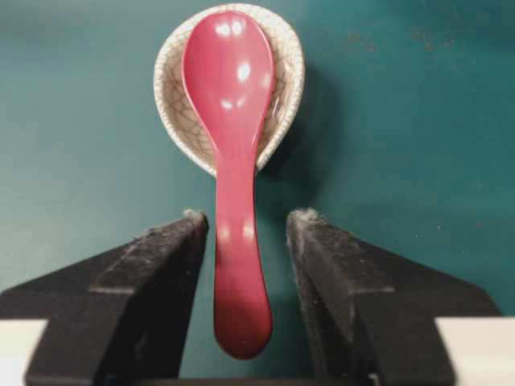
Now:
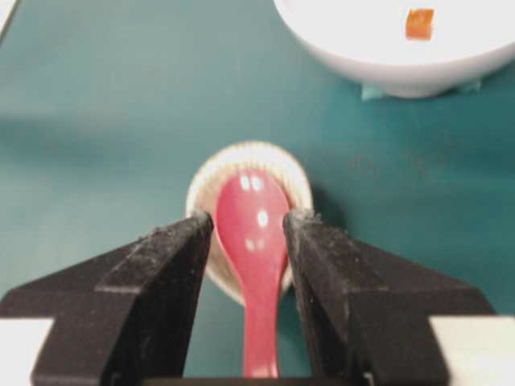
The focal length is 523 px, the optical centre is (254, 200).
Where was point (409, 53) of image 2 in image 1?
out of view
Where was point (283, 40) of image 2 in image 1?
out of view
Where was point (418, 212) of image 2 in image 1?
[423, 90]
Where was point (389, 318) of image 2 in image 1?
on the gripper
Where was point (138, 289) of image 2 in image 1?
on the gripper
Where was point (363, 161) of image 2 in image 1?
[362, 37]
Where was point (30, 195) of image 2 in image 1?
out of view
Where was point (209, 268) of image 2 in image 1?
[180, 130]
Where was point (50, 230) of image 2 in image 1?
out of view
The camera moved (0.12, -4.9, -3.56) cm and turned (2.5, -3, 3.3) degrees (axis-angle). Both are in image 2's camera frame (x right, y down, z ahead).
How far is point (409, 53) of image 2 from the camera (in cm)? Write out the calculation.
Match in image 1: out of view, so can't triangulate
Estimated depth: about 31.1 cm
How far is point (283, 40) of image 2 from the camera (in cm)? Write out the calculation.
Match in image 1: out of view, so can't triangulate
Estimated depth: about 35.7 cm
